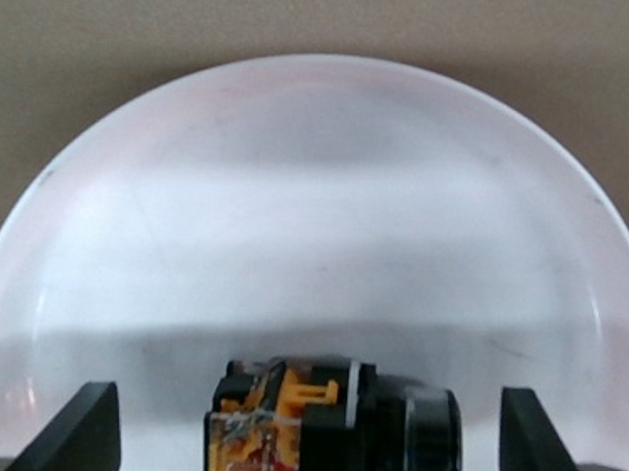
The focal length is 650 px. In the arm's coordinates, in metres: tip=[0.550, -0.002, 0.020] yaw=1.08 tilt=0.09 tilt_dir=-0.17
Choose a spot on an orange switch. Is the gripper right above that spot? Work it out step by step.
Orange switch: at (329, 441)
Where the gripper would land: (317, 366)
Offset right in the picture ≈ 0.003 m
Offset up in the picture ≈ -0.011 m
Picture right, in the arm's axes = (cos(yaw), sin(yaw)) = (cos(1.08), sin(1.08)) = (0.471, 0.882)
Picture up, in the arm's axes = (-sin(yaw), cos(yaw)) = (-0.882, 0.471)
Move = offset right * picture right + offset up * picture up = 0.003 * (0.471, 0.882) + (-0.011) * (-0.882, 0.471) = (0.011, -0.003) m
Goal = tip + move = (0.550, -0.002) + (0.011, -0.003) = (0.561, -0.005) m
Distance to move = sqrt(0.011^2 + (-0.003)^2) = 0.011 m
Lined up (within 0.02 m)? 0.011 < 0.02, so yes
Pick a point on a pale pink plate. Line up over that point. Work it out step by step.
Pale pink plate: at (322, 196)
Where the gripper would land: (317, 366)
Offset right in the picture ≈ 0.003 m
Offset up in the picture ≈ 0.048 m
Picture right, in the arm's axes = (cos(yaw), sin(yaw)) = (cos(1.08), sin(1.08)) = (0.471, 0.882)
Picture up, in the arm's axes = (-sin(yaw), cos(yaw)) = (-0.882, 0.471)
Move = offset right * picture right + offset up * picture up = 0.003 * (0.471, 0.882) + 0.048 * (-0.882, 0.471) = (-0.041, 0.025) m
Goal = tip + move = (0.550, -0.002) + (-0.041, 0.025) = (0.509, 0.023) m
Distance to move = sqrt((-0.041)^2 + 0.025^2) = 0.048 m
Already lined up (within 0.02 m)? 0.048 >= 0.02, so no
